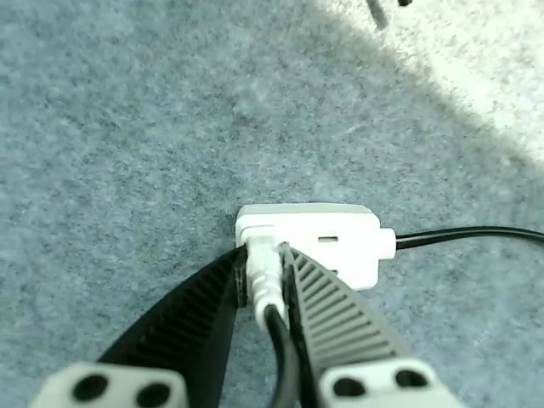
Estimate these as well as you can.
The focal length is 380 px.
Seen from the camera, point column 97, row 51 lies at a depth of 0.11 m.
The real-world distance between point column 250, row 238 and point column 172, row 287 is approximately 0.04 m.
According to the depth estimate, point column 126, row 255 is 0.14 m from the camera.
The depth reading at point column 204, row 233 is 0.13 m.
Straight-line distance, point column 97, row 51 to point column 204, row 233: 0.06 m.
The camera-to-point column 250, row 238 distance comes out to 0.13 m.
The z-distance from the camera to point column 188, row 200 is 0.13 m.
